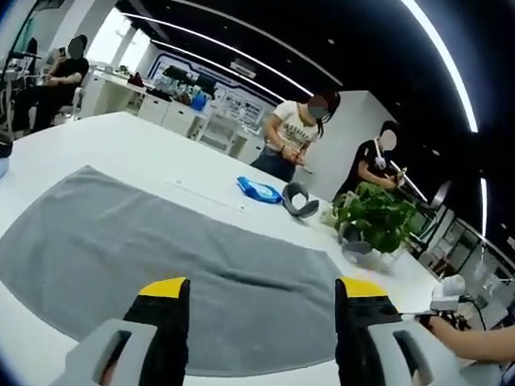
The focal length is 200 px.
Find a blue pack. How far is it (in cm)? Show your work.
Pixel: (261, 191)
Edges: (238, 184), (281, 199)
Size in the image = sqrt((281 - 238)**2 + (199 - 184)**2) = 46 px
True size ~ 18.2 cm
Distance from the camera = focal length * true size / size in the image = 200 * 18.2 / 46 = 79.1 cm
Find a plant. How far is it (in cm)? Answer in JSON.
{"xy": [379, 212], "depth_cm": 68.6}
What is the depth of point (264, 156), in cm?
145.2
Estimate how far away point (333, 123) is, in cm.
356.6
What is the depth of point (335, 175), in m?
3.219
